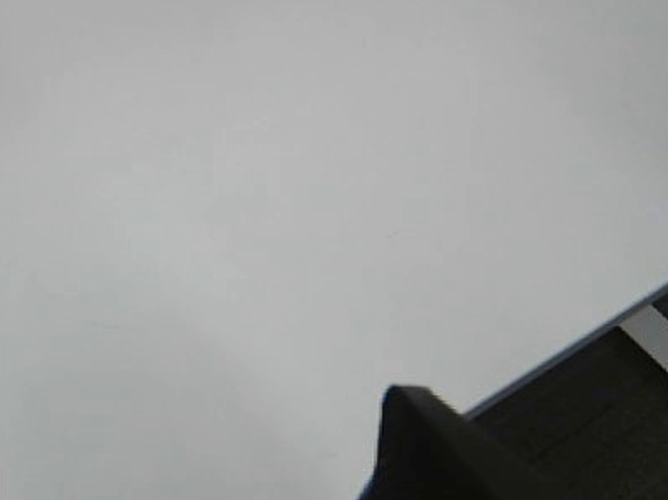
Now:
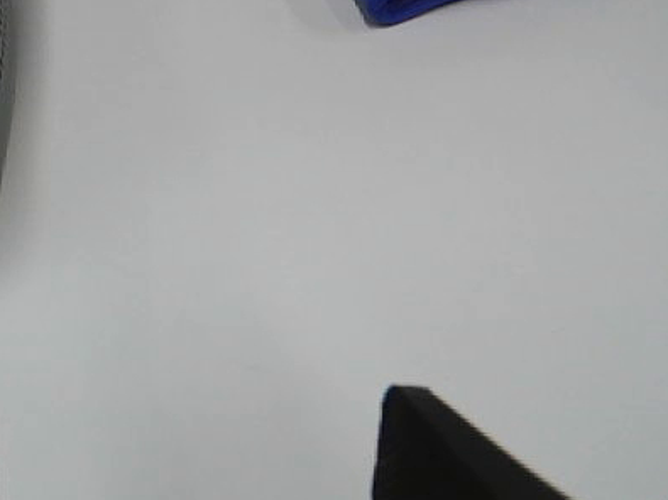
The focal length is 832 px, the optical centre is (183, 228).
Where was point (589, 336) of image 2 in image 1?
[420, 232]
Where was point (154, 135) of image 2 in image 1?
out of view
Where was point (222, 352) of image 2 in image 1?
[79, 315]
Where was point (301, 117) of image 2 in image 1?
[120, 61]
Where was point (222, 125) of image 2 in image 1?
[40, 81]
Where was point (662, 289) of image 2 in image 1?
[477, 175]
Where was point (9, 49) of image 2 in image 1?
out of view
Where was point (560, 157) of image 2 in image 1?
[371, 64]
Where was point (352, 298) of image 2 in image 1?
[199, 236]
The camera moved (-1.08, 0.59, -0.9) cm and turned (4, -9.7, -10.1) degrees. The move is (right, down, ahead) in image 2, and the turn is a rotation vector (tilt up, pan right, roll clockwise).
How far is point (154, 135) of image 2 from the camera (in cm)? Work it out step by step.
Match in image 1: out of view, so can't triangulate
Estimated depth ≈ 53.1 cm
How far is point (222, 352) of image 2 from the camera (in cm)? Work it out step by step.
Match in image 1: (79, 315)
Lens distortion: small
Without the rotation = (79, 315) rotated by (-4, 9.7, 10.1) degrees = (201, 366)
Parallax in x = 201 − 222 = -21 px
Pixels from centre = 201 − 183 = 18 px
Depth = (focal length × move right − pixels from centre × move ahead) ÷ parallax = (832 × (-1.08) − 18 × (-0.9)) ÷ (-21) = (-898.56 − (-16.2)) ÷ (-21) = -882.36 ÷ (-21) = 42.0 cm
